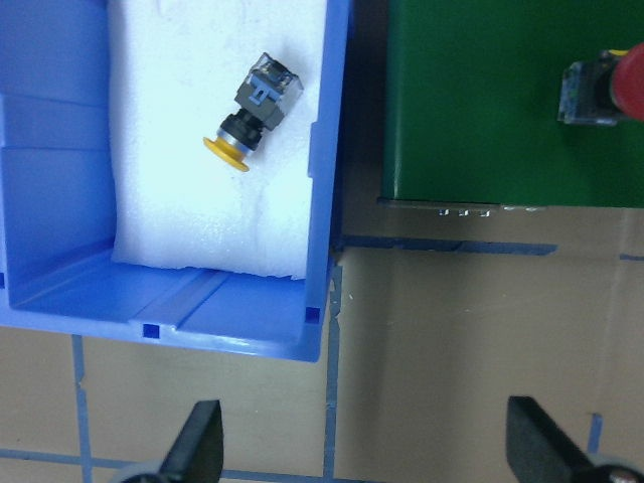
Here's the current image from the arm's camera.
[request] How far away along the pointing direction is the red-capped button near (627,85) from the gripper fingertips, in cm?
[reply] 9.8 cm.
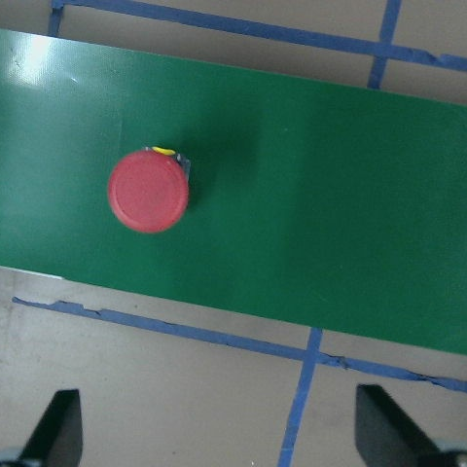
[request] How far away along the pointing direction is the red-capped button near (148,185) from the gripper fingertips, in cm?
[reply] 5.4 cm.
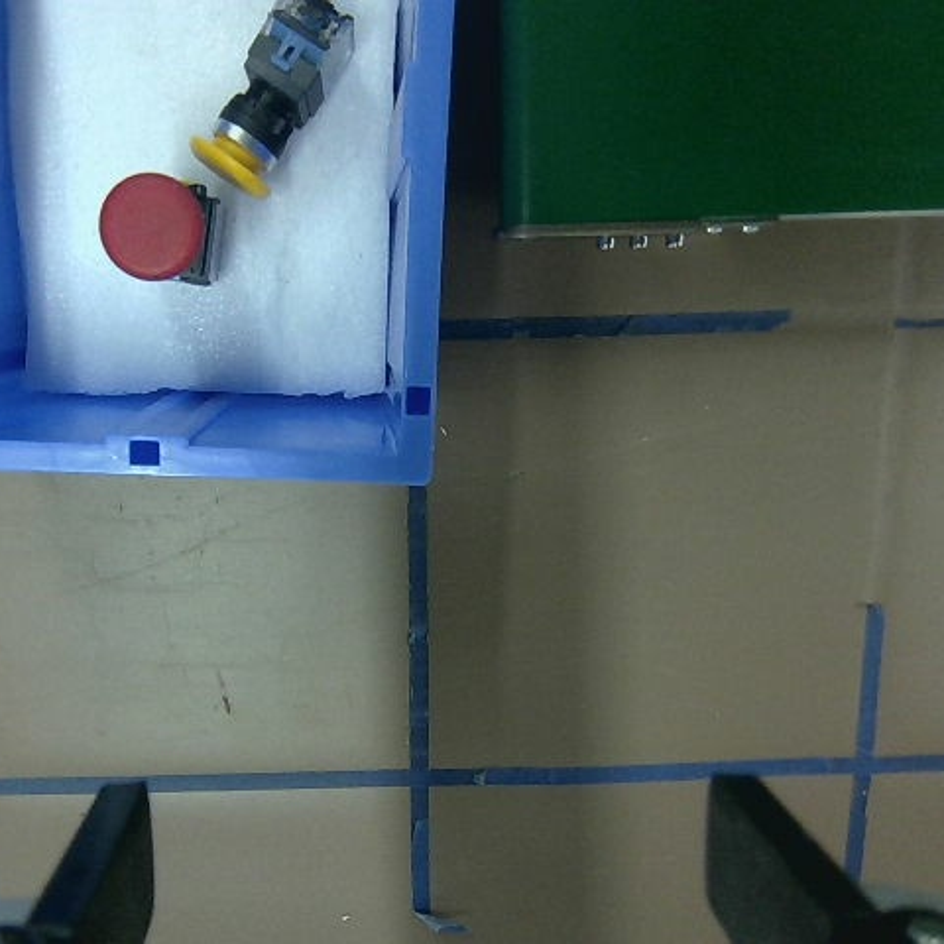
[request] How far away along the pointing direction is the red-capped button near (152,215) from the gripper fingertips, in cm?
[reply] 18.6 cm.
